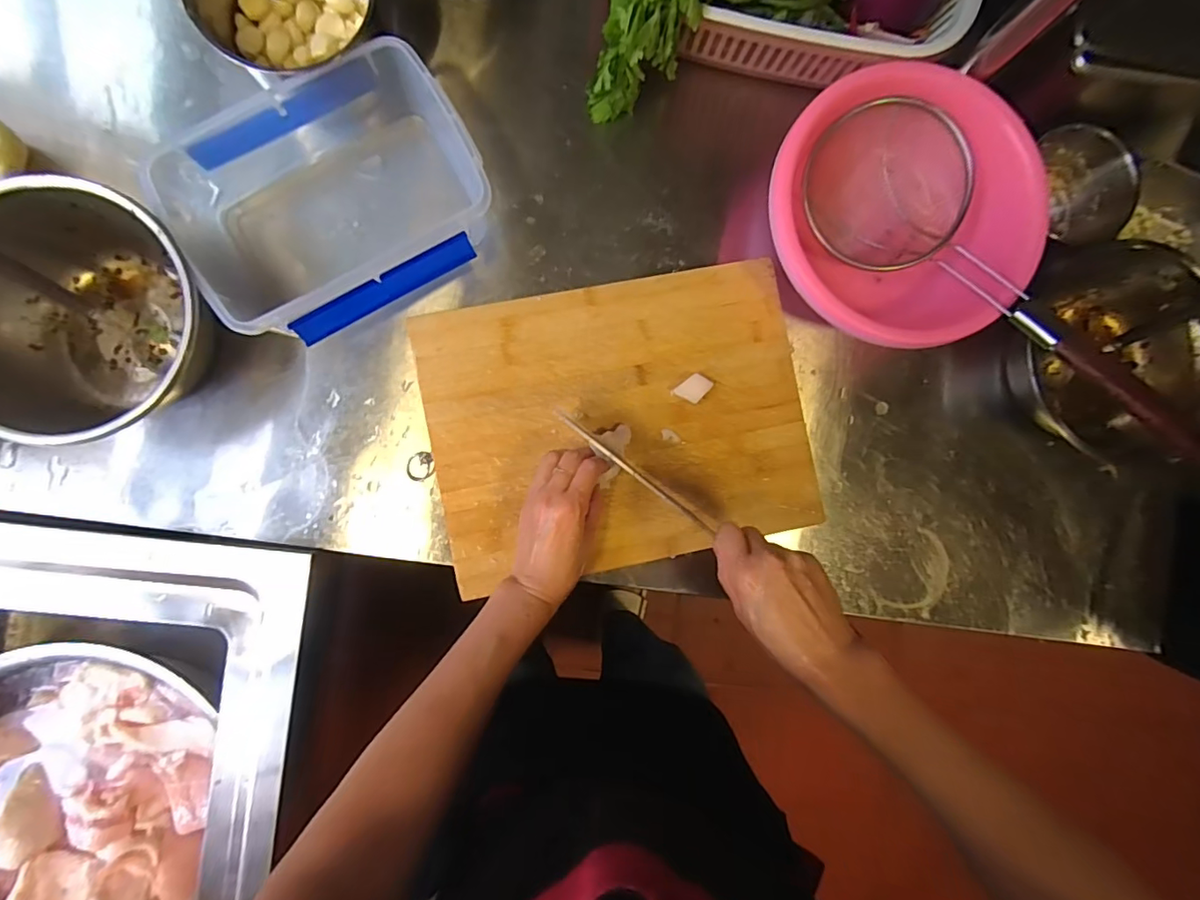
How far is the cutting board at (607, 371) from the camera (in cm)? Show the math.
Endpoints: (434, 460), (798, 386)
True size: about 37.2 cm
Apparent size = sqrt((798 - 434)^2 + (460 - 386)^2) = 371 px
Focal length: about 520 px
Distance = focal length * true size / apparent size = 520 * 37.2 / 371 = 52.1 cm
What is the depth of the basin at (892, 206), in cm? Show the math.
Endpoints: (908, 60), (908, 350)
True size: about 28.8 cm
Apparent size = 350 - 60 = 290 px
Distance = focal length * true size / apparent size = 520 * 28.8 / 290 = 51.6 cm
